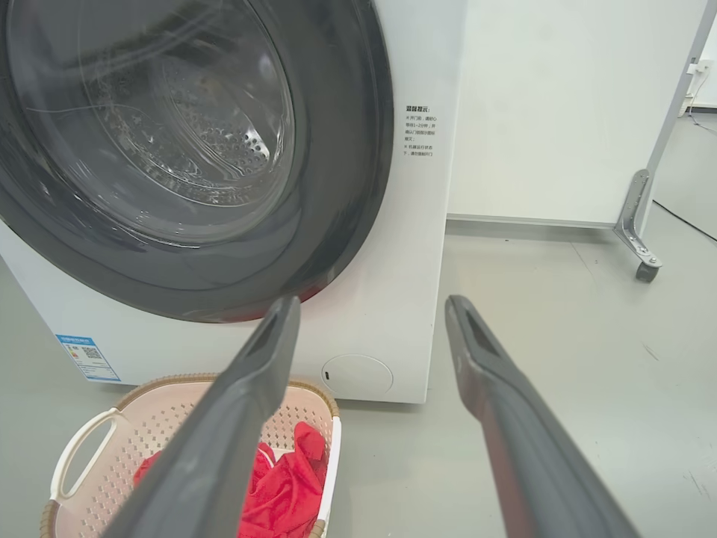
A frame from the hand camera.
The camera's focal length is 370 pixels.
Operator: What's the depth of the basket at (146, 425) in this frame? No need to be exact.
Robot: 50 centimetres
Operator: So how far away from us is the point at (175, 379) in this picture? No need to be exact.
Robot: 50 centimetres
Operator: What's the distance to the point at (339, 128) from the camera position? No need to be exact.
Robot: 36 centimetres
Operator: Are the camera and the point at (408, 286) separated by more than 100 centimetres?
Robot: no
